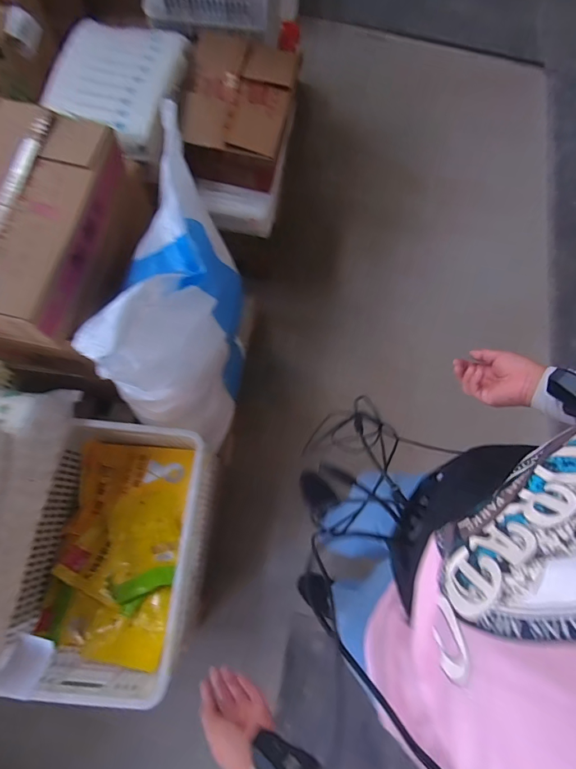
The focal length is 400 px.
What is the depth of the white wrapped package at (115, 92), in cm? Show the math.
Endpoints: (183, 36), (126, 148)
True size ≈ 31.3 cm
Apparent size = √((183 - 126)² + (148 - 36)²) = 126 px
Depth = focal length × true size / apparent size = 400 × 31.3 / 126 = 99.4 cm
